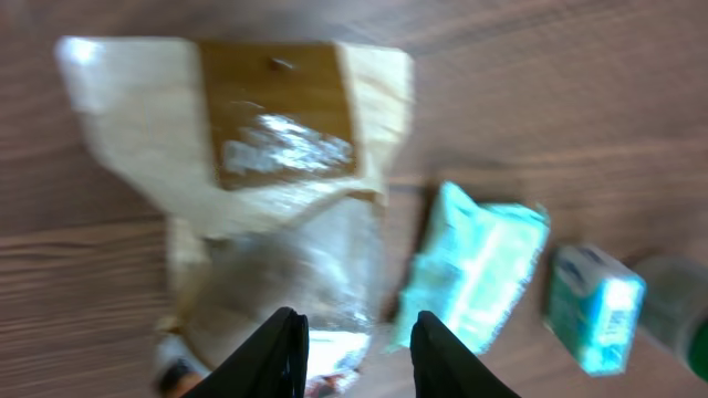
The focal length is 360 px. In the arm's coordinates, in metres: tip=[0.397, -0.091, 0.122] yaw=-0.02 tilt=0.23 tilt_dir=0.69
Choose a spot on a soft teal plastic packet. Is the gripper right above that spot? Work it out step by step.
Soft teal plastic packet: pixel (485, 239)
Going straight down, the gripper lands at: (318, 201)
Gap right in the picture ≈ 0.095 m
Gap up in the picture ≈ -0.023 m
Picture right, in the arm's axes = (cos(yaw), sin(yaw)) = (cos(-0.02), sin(-0.02)) = (1.000, -0.020)
Picture up, in the arm's axes = (-sin(yaw), cos(yaw)) = (0.020, 1.000)
Move = gap right * picture right + gap up * picture up = 0.095 * (1.000, -0.020) + (-0.023) * (0.020, 1.000) = (0.095, -0.025) m
New position = tip + move = (0.397, -0.091) + (0.095, -0.025) = (0.492, -0.116) m
Distance to move = sqrt(0.095^2 + (-0.025)^2) = 0.098 m
Lined up (within 0.02 m)? 0.098 >= 0.02, so no
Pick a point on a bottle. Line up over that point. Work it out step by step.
Bottle: pixel (675, 311)
Going straight down, the gripper lands at: (318, 201)
Gap right in the picture ≈ 0.242 m
Gap up in the picture ≈ -0.083 m
Picture right, in the arm's axes = (cos(yaw), sin(yaw)) = (cos(-0.02), sin(-0.02)) = (1.000, -0.020)
Picture up, in the arm's axes = (-sin(yaw), cos(yaw)) = (0.020, 1.000)
Move = gap right * picture right + gap up * picture up = 0.242 * (1.000, -0.020) + (-0.083) * (0.020, 1.000) = (0.240, -0.088) m
New position = tip + move = (0.397, -0.091) + (0.240, -0.088) = (0.637, -0.179) m
Distance to move = sqrt(0.240^2 + (-0.088)^2) = 0.256 m
Already lined up (within 0.02 m)? 0.256 >= 0.02, so no
